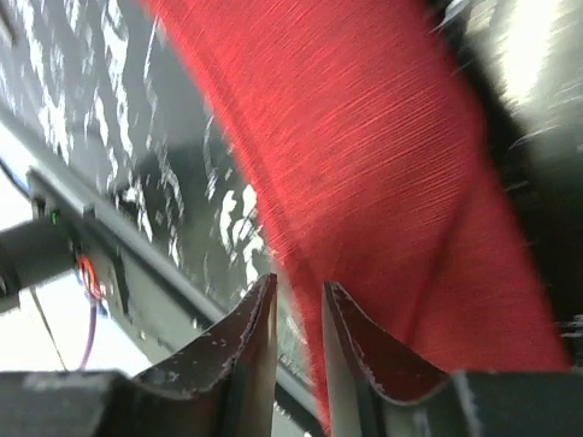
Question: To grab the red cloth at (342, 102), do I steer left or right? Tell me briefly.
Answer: Going by the photo, right.

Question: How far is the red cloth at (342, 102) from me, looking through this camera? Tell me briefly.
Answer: Close to 13.3 centimetres.

